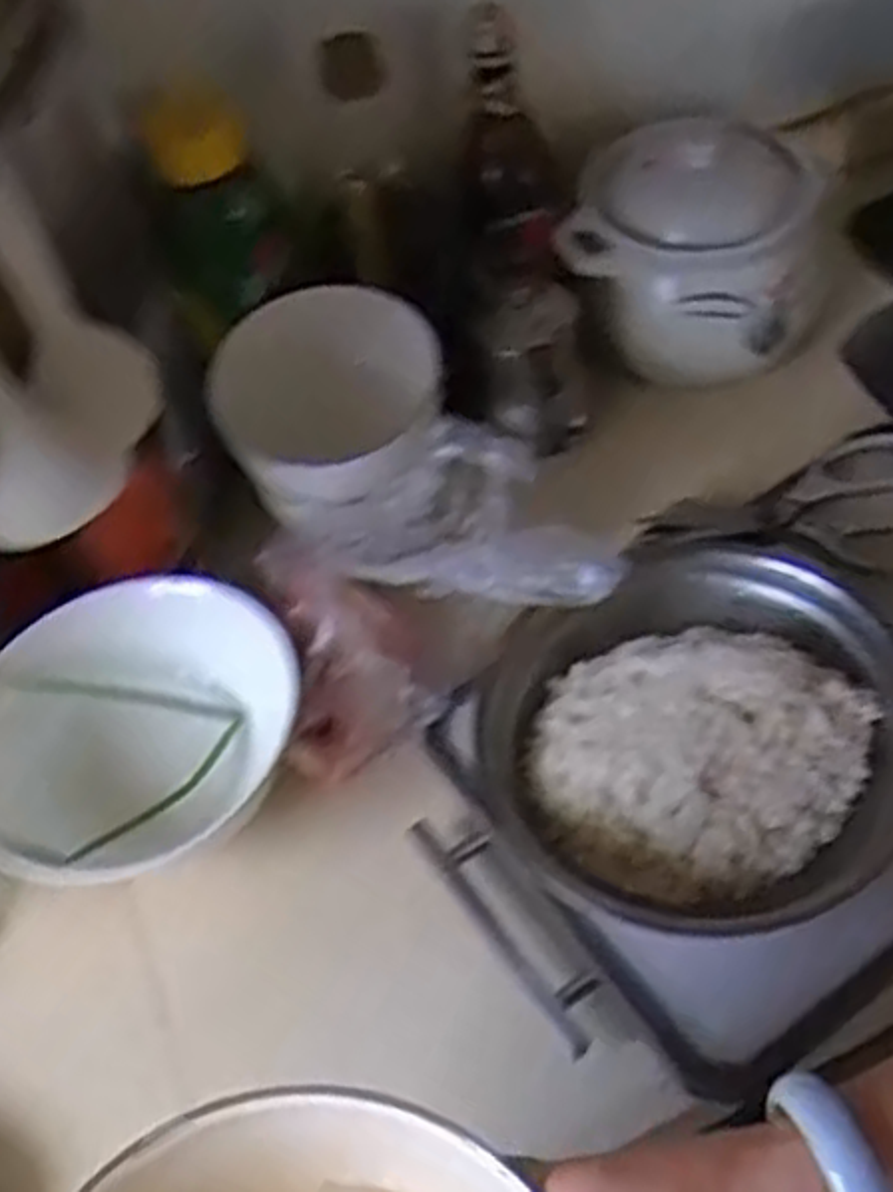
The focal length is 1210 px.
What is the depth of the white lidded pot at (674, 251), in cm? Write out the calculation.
Edge pixels: (555, 248), (818, 248)
Real size ≈ 18.7 cm
Size in the image = 818 − 555 = 263 px
Depth = focal length × real size ÷ size in the image = 1210 × 18.7 ÷ 263 = 86.0 cm
